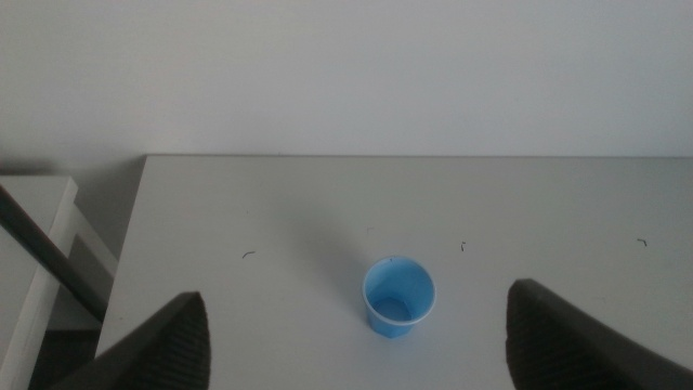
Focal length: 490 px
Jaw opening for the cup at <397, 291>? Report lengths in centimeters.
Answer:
7.6
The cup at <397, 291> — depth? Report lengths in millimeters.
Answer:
520
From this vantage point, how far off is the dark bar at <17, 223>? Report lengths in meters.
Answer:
0.386
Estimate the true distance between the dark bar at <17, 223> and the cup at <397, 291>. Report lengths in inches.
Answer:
13.7
